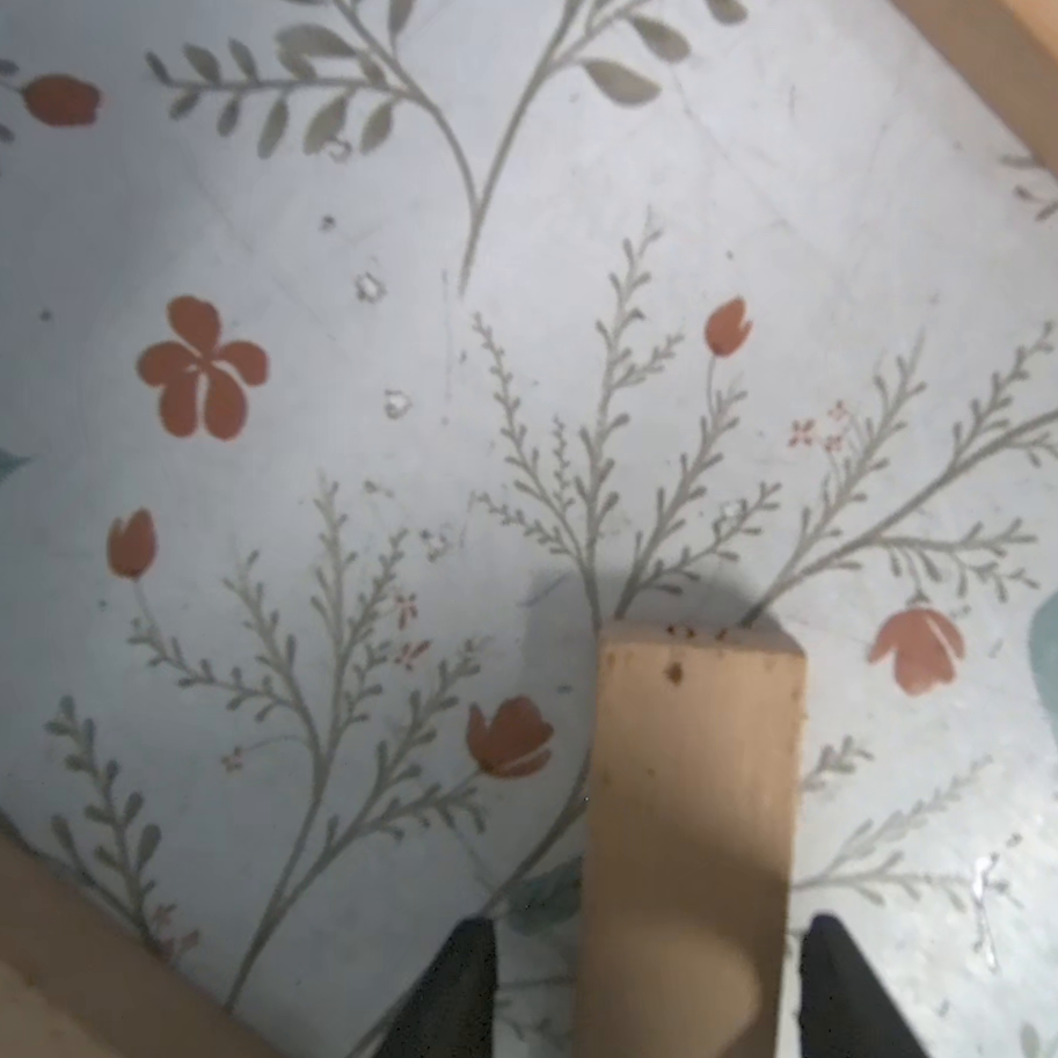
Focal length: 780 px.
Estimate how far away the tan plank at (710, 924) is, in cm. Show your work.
Real size ~ 2.2 cm
Endpoints: (582, 916), (784, 930)
Size in the image = sqrt((784 - 582)**2 + (930 - 916)**2) = 202 px
Distance from the camera = focal length * real size / size in the image = 780 * 2.2 / 202 = 8.5 cm
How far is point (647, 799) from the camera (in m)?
0.085
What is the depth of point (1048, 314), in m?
0.100
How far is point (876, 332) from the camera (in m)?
0.100
